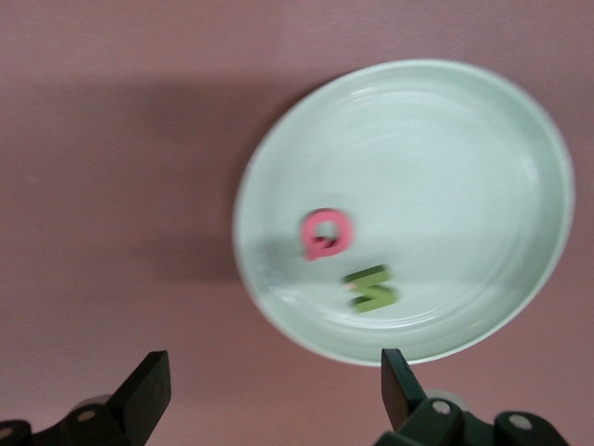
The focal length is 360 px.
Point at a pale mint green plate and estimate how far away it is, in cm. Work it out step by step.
Position in the image: (444, 163)
Edge pixels: (235, 220), (571, 203)
Size in the image = sqrt((571 - 235)**2 + (220 - 203)**2) = 336 px
True size ~ 19.5 cm
Distance from the camera = focal length * true size / size in the image = 360 * 19.5 / 336 = 20.9 cm
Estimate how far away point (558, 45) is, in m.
0.20
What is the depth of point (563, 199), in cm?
20.7
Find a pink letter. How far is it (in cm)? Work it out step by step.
Position in the image: (318, 246)
Edge pixels: (301, 238), (351, 226)
Size in the image = sqrt((351 - 301)**2 + (238 - 226)**2) = 51 px
True size ~ 3.4 cm
Distance from the camera = focal length * true size / size in the image = 360 * 3.4 / 51 = 24.0 cm
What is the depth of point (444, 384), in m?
0.29
